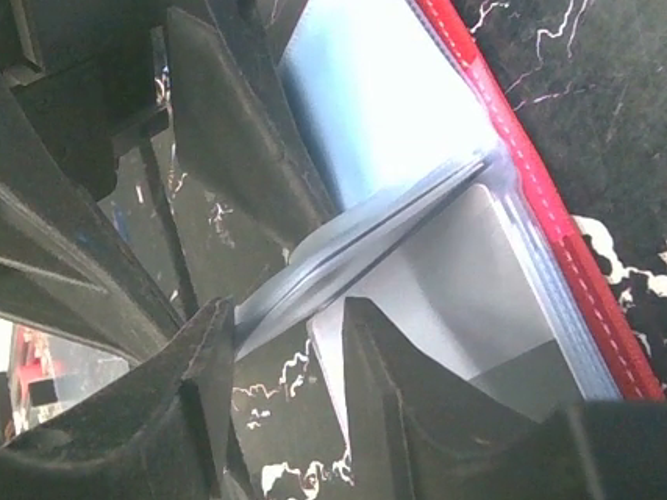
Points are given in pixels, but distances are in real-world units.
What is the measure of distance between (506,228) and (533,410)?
0.130 ft

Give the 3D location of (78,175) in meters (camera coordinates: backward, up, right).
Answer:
(-0.202, 0.023, -0.078)

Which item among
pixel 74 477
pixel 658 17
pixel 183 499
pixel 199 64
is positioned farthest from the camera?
pixel 199 64

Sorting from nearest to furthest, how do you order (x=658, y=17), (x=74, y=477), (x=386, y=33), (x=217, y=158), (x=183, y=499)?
(x=74, y=477) → (x=183, y=499) → (x=658, y=17) → (x=386, y=33) → (x=217, y=158)

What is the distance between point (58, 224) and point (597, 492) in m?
0.138

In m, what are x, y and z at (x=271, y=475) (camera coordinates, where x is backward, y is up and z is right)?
(-0.278, -0.092, -0.026)

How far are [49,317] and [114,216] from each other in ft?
0.923

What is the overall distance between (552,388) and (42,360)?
0.840m

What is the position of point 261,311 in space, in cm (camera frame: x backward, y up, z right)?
(-15.4, -1.4, -1.6)

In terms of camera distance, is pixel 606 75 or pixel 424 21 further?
pixel 424 21

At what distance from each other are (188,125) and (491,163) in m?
0.104

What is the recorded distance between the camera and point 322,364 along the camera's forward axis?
0.756ft

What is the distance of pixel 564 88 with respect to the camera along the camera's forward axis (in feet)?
0.439

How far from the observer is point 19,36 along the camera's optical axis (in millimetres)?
169

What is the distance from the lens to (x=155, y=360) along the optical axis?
102 mm

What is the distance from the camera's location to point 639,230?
0.410ft

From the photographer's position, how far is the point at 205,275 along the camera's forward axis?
318 millimetres

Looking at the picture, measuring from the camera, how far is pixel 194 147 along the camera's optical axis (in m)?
0.215

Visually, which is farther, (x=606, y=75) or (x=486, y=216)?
(x=486, y=216)

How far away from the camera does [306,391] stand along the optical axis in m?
0.242

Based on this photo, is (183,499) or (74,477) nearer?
(74,477)

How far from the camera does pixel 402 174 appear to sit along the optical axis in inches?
6.72

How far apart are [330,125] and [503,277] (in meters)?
0.071
